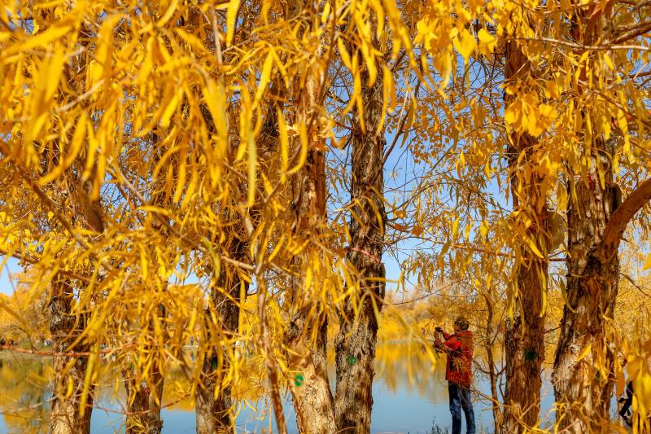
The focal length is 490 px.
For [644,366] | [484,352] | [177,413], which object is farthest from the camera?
[177,413]

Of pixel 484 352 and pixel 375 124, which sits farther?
pixel 484 352

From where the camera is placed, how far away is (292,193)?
1.31 meters

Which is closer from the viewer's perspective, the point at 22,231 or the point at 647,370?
the point at 647,370

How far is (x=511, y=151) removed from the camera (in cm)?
238

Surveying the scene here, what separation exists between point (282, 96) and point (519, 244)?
3.09 ft

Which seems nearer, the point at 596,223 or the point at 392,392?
the point at 596,223

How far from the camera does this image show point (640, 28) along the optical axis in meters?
1.48

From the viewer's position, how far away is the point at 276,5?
167 cm

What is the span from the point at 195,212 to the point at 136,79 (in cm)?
21

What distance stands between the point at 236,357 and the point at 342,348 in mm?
1613

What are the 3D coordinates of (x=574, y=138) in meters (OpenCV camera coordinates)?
(0.72, -0.23, 1.41)

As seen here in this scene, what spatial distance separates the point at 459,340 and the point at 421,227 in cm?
207

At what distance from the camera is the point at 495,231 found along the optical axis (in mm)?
1821

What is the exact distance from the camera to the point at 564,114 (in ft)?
4.68

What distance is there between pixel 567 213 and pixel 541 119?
58 centimetres

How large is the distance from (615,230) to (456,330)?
290 cm

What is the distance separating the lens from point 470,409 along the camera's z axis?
4102mm

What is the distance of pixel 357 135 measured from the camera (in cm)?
242

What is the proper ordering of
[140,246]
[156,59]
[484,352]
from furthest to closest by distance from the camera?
[484,352], [140,246], [156,59]

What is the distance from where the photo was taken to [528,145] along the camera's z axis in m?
2.11

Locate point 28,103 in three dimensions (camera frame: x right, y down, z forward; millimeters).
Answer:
(-400, -154, 655)

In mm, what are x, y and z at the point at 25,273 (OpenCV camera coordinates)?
(-1784, 334, 2887)
